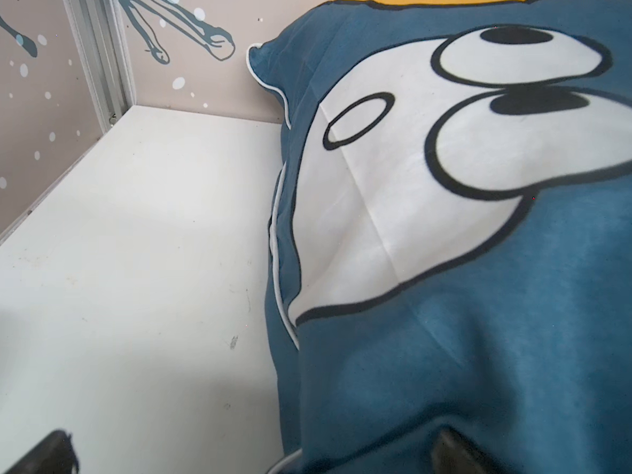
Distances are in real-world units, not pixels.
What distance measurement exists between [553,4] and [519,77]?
3.21 inches

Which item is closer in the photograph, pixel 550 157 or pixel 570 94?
pixel 550 157

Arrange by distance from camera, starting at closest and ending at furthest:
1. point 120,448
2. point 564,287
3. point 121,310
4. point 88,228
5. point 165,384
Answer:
point 564,287
point 120,448
point 165,384
point 121,310
point 88,228

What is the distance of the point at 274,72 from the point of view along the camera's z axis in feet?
1.169

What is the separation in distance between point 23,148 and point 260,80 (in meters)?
0.256

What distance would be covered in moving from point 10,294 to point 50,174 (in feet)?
0.657

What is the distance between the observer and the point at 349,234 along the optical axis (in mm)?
146

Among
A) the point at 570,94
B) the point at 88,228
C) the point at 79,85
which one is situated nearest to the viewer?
the point at 570,94

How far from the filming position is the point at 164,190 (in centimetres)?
31.3

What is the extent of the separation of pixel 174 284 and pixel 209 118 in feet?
0.758

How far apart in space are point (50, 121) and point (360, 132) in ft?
1.197

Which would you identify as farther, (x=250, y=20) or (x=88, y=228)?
(x=250, y=20)

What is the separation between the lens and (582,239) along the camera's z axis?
9.7cm

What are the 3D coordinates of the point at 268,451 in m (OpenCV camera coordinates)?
(-0.026, 0.104, 0.184)

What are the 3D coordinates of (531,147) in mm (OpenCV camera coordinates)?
(63, -25, 122)

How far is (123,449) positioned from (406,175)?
184 millimetres

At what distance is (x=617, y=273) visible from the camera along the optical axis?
0.305ft

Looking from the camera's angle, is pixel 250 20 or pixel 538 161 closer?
pixel 538 161

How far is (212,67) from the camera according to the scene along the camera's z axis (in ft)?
1.384

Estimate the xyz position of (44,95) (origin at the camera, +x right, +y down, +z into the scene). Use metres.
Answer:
(-0.289, -0.142, 0.338)

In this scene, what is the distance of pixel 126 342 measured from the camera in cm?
20.9

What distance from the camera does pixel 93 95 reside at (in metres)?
0.411

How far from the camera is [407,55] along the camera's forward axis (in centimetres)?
19.5
